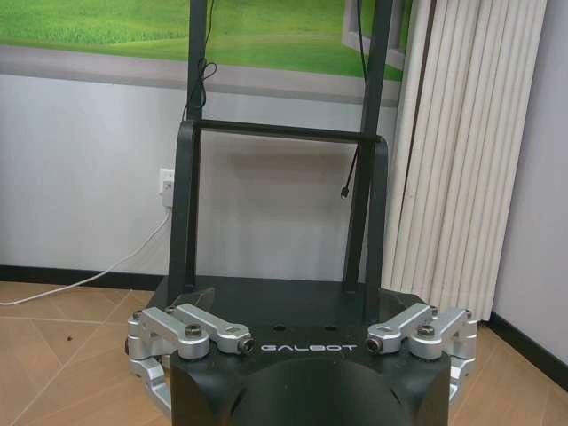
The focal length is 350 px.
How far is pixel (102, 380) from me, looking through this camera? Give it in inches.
approximately 30.4 in

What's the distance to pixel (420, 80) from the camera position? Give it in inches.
approximately 39.7 in

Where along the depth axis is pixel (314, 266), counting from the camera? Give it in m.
approximately 1.243 m

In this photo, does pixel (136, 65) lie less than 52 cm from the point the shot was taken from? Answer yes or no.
no

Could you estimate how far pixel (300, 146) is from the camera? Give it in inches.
approximately 45.5 in

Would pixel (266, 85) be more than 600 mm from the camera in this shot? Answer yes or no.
yes

